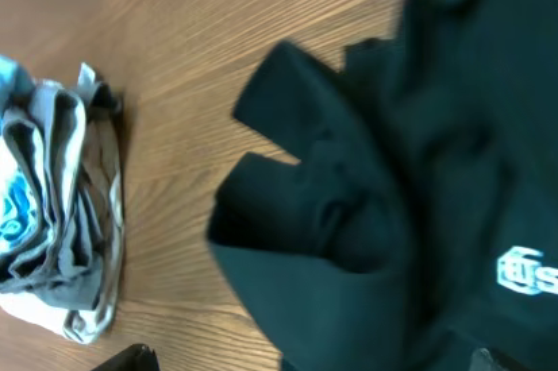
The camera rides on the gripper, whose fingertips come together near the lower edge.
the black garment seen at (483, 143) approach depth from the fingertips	12.7 cm
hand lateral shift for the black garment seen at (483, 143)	7.9 cm right
